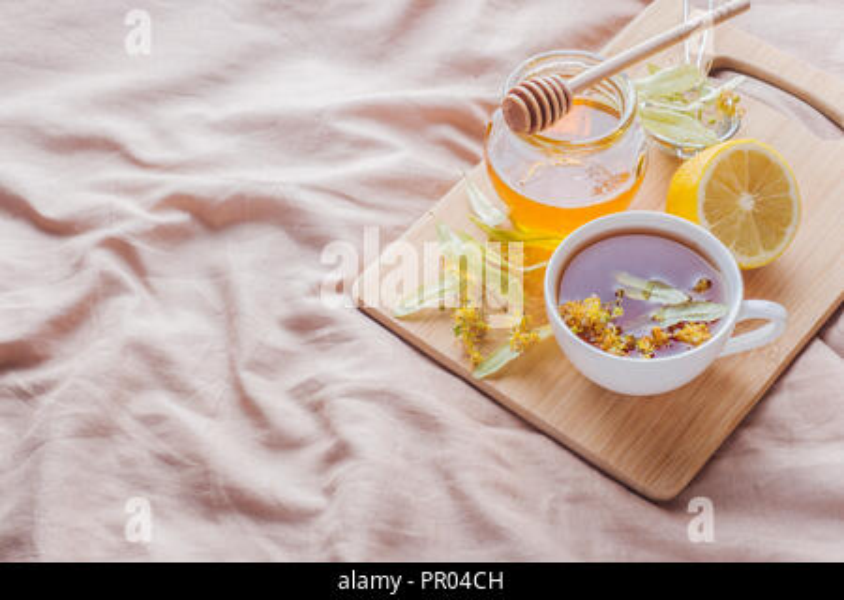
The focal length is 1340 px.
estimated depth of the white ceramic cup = 608 mm
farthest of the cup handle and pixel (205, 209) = pixel (205, 209)
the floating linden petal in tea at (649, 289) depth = 648 mm
